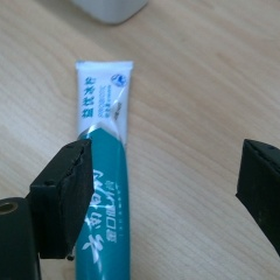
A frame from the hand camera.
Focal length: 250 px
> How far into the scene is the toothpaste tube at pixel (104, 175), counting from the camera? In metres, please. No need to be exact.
I'd say 0.16 metres.
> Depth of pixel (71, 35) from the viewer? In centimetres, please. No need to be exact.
About 23 centimetres from the camera.
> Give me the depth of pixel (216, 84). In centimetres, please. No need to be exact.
The camera is 23 centimetres from pixel (216, 84).
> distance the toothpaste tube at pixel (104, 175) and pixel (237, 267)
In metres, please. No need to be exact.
Somewhere around 0.11 metres.
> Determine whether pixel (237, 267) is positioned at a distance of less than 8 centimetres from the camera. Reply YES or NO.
NO.
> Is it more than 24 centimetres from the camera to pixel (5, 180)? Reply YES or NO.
NO.
